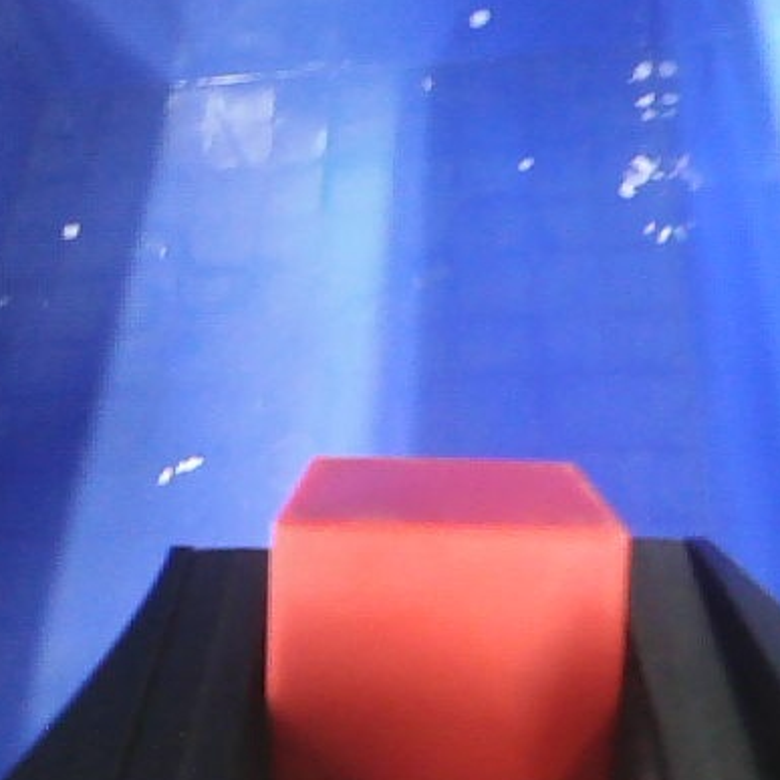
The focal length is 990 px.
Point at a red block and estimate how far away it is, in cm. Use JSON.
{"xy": [448, 625], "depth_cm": 9.1}
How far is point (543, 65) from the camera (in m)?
0.487
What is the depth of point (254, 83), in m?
0.506
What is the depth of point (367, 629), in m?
0.091
